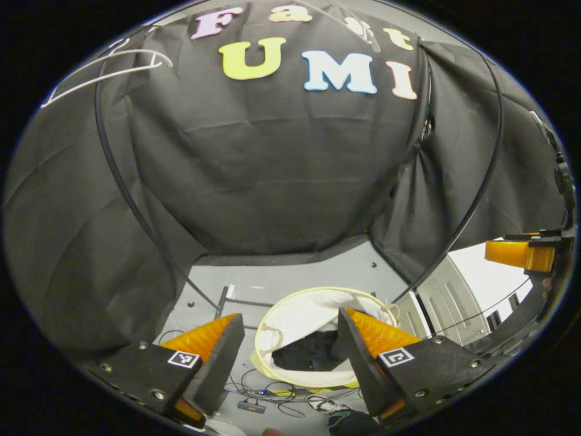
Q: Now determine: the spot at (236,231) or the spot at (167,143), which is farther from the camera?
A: spot at (236,231)
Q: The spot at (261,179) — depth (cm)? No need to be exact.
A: 92
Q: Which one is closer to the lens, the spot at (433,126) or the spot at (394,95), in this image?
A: spot at (394,95)
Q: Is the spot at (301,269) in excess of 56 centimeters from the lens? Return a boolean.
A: True
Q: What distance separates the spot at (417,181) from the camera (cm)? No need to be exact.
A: 104
